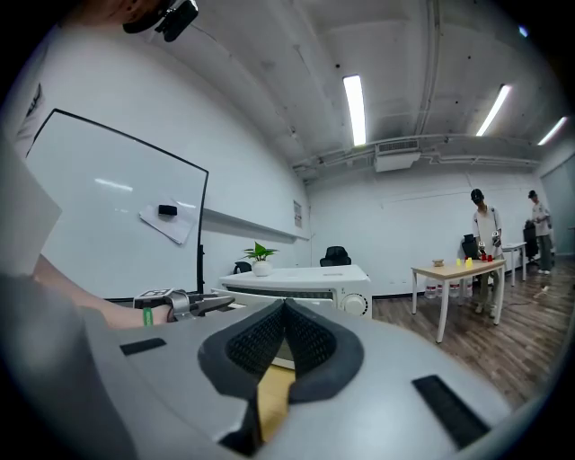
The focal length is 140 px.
depth order the spot at (323, 118) vs the oven at (305, 281) - farther:
the spot at (323, 118)
viewer distance to the spot at (389, 176):
2.57 metres
the oven at (305, 281) / the spot at (340, 163) distance:
3.62 metres
